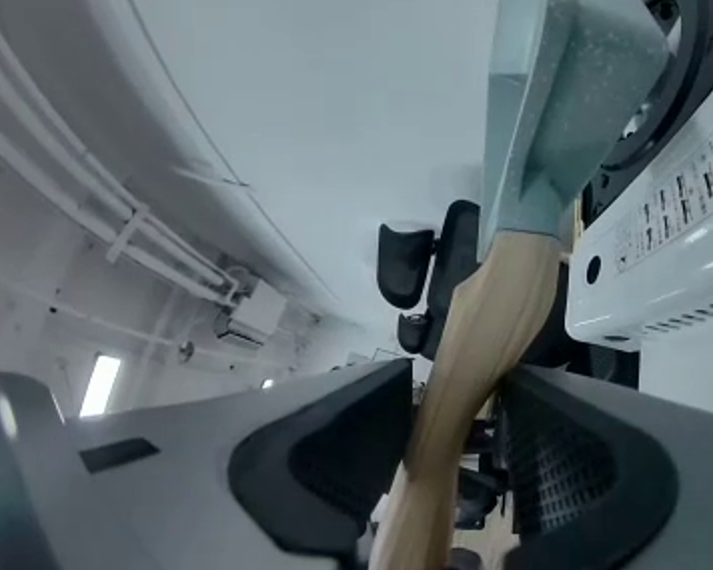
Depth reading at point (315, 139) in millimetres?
1040 mm.
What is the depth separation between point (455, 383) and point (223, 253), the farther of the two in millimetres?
3783 mm.
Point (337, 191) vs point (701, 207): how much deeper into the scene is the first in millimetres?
1272 mm.
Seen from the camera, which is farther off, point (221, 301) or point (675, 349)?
Point (221, 301).
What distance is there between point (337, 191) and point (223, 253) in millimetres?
2993 mm.
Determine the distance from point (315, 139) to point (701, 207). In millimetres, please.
1131 mm.
